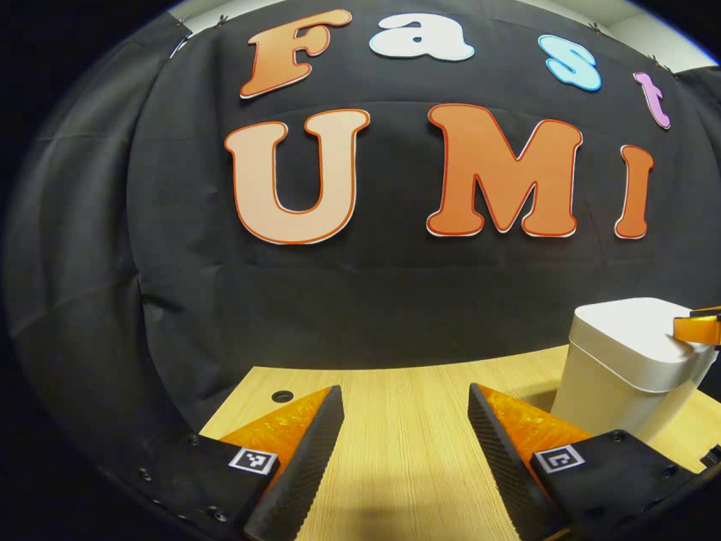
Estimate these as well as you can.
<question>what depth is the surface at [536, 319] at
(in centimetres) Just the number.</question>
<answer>54.6</answer>
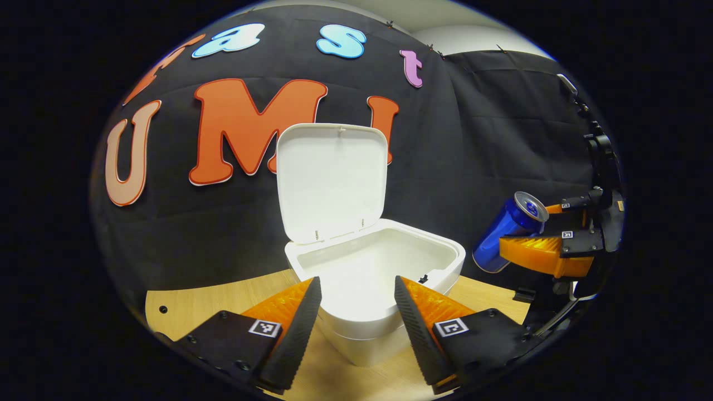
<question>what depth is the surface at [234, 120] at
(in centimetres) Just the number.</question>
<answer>31.1</answer>
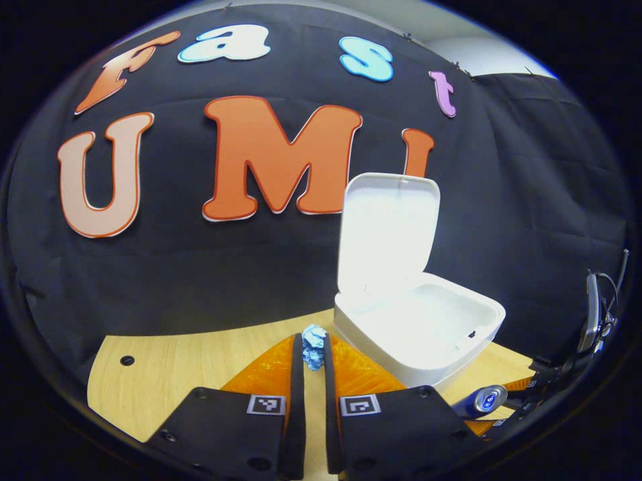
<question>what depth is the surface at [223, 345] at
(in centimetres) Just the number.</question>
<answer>48.0</answer>
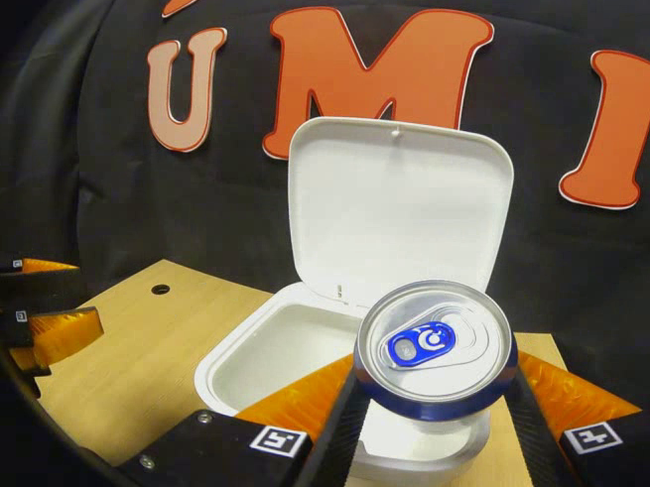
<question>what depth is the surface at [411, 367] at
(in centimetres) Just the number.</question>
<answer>10.9</answer>
